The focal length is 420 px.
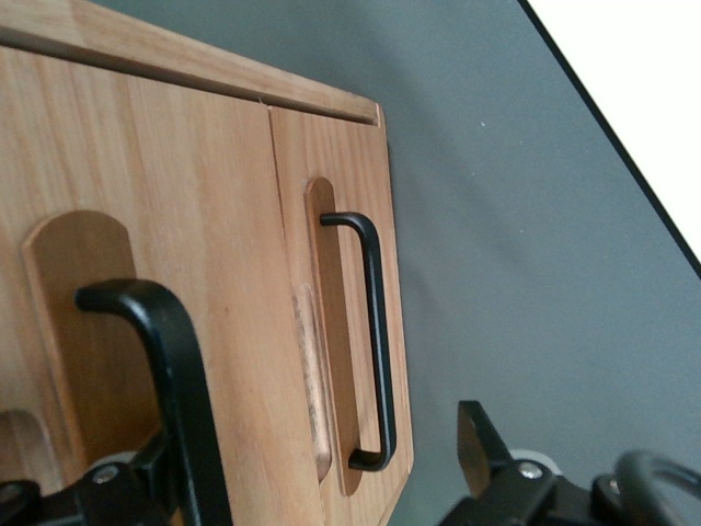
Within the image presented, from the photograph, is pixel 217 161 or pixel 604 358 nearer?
pixel 217 161

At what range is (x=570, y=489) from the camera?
9.7 centimetres

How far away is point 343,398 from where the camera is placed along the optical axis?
27.4 cm

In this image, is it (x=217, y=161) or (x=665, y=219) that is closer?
(x=217, y=161)

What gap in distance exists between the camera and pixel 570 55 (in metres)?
0.290

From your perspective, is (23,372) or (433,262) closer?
(23,372)

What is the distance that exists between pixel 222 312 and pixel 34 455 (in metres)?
0.078

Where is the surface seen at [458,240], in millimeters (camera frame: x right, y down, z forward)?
(87, -19, 357)

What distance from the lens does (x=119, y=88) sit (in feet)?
0.446

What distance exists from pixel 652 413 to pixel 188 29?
0.543 metres

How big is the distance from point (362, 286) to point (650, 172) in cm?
21.3

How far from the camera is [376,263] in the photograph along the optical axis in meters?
0.250

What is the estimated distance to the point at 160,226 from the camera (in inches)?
5.87

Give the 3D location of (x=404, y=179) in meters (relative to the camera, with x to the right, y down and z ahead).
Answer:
(0.042, -0.073, 0.365)

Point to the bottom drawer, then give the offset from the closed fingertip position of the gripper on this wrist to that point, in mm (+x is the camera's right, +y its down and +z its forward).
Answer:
(329, 164), offset (-7, -116, 114)

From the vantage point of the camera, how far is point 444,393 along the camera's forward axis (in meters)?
0.395

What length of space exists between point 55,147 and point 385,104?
0.283 m

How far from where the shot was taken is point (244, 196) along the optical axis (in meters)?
0.193
